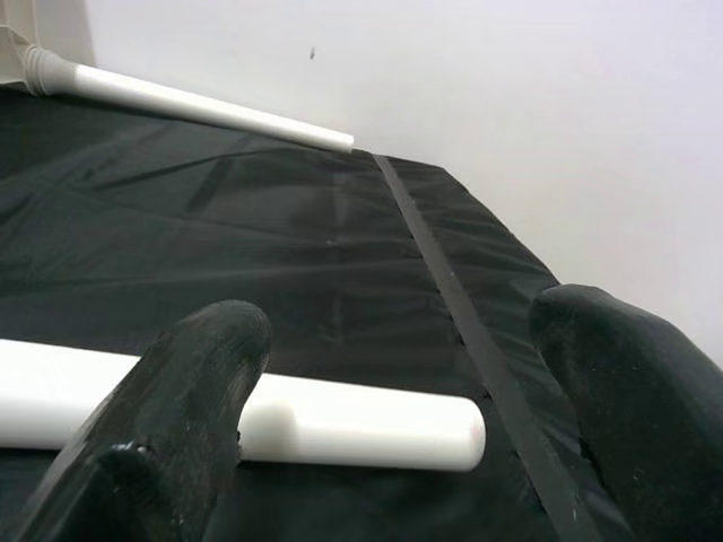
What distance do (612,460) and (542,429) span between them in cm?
14.1

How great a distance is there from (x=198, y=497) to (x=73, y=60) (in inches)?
24.76

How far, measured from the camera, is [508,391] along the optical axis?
222mm

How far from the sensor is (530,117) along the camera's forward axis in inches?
24.16

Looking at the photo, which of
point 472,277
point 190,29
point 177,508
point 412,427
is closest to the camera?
point 177,508

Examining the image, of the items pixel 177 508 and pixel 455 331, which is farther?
pixel 455 331

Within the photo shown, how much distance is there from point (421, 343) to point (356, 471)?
0.090 metres

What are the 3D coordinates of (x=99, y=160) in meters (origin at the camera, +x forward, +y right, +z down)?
(0.359, -0.203, -0.079)

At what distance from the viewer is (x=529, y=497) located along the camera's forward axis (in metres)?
0.171

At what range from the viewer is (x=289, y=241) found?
31.2cm

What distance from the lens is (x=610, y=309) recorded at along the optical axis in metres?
0.079

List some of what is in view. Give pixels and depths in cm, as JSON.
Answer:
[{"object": "table leg", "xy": [338, 427], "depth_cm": 15.1}]

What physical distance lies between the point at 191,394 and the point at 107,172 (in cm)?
33.6

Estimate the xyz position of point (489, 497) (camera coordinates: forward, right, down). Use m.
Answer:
(0.167, 0.047, 0.086)

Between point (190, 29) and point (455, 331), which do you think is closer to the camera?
point (455, 331)

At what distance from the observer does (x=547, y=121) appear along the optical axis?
0.618 meters

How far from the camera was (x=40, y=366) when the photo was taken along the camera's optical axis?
5.14 inches

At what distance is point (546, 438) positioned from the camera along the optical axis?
19.8cm
